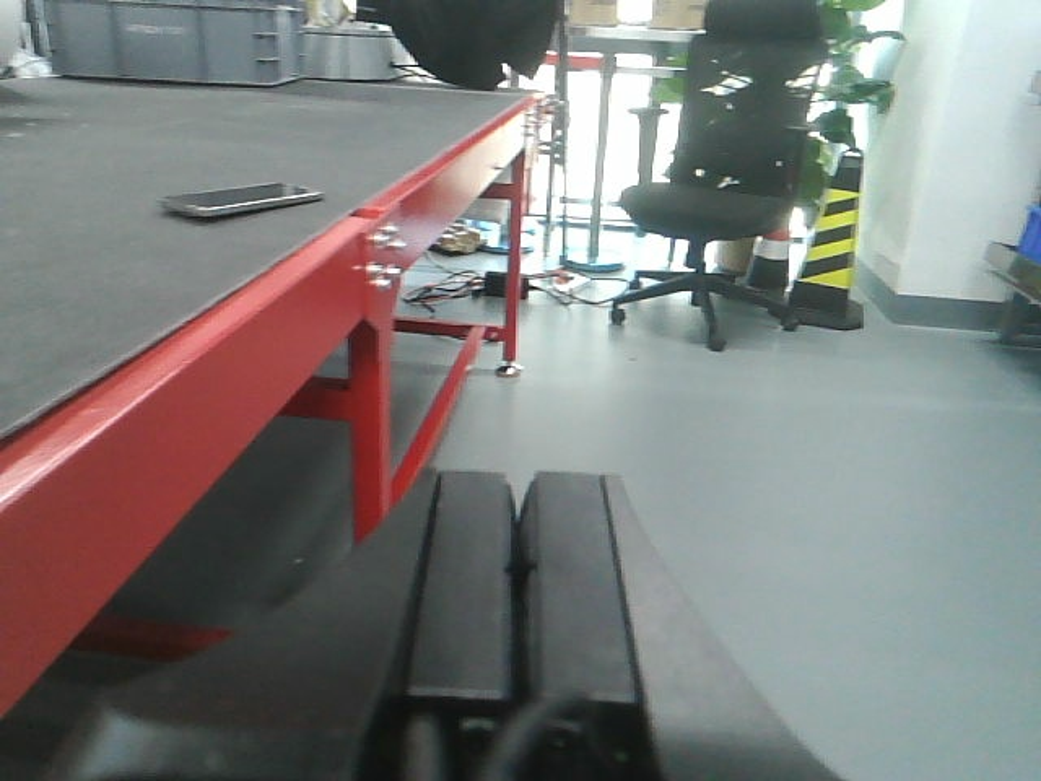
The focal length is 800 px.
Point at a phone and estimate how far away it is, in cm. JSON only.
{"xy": [243, 199], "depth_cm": 87.6}
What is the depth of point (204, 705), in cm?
6.6
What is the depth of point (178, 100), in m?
1.845
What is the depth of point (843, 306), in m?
2.856
